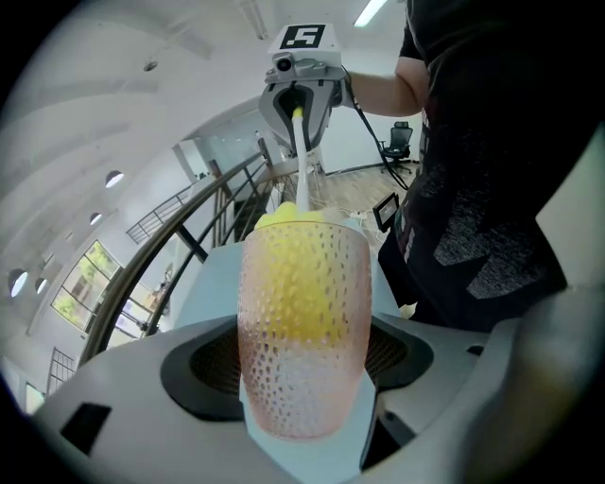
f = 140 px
farther from camera: the spot at 204,216 or the shaft at 303,166?
spot at 204,216
How far would I have to move to get from the shaft at 303,166 to the spot at 223,190 in a straight line, in m? Number only.
4.12
I want the one farther from the camera, the spot at 244,169 or the spot at 286,114.
spot at 244,169
